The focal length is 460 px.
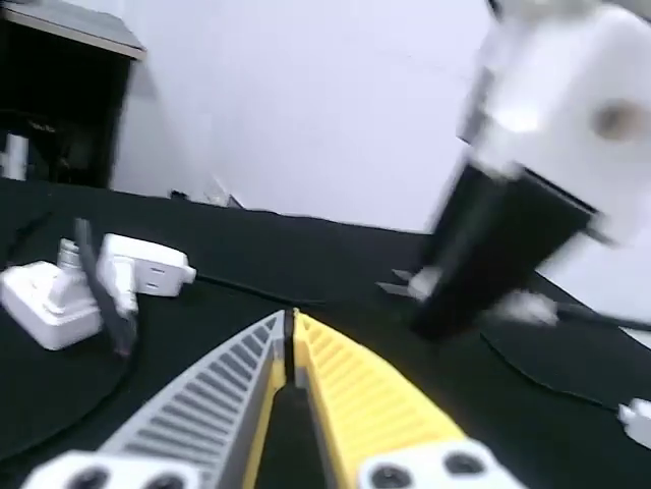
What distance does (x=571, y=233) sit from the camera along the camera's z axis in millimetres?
109

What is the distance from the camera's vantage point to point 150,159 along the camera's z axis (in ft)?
5.74

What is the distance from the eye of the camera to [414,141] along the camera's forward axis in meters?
0.93

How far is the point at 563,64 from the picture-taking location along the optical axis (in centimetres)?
10.7

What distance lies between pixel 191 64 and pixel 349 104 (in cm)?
77.1

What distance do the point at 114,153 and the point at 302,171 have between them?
0.84m

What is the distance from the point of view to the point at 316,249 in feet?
1.52

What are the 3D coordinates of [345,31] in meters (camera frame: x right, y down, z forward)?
(0.072, -0.496, 1.104)

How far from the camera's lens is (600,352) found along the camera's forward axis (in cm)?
49.3

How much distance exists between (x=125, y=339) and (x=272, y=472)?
10.7 cm

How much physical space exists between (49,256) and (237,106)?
1310mm

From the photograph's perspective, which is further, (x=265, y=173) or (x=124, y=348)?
(x=265, y=173)

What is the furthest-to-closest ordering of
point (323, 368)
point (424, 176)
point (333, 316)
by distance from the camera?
point (424, 176), point (333, 316), point (323, 368)

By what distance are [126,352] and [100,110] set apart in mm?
1526

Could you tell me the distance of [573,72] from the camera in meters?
0.10

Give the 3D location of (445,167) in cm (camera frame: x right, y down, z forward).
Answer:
(24.5, -13.5, 87.2)

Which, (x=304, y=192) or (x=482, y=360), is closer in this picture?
(x=482, y=360)

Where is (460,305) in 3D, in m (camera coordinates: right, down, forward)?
(0.043, 0.020, 0.138)

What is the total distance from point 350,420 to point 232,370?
0.03 metres

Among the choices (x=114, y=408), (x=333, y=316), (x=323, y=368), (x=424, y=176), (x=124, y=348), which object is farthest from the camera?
(x=424, y=176)

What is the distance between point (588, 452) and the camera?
323 mm

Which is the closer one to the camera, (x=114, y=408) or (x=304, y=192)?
(x=114, y=408)

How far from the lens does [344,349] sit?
0.12m
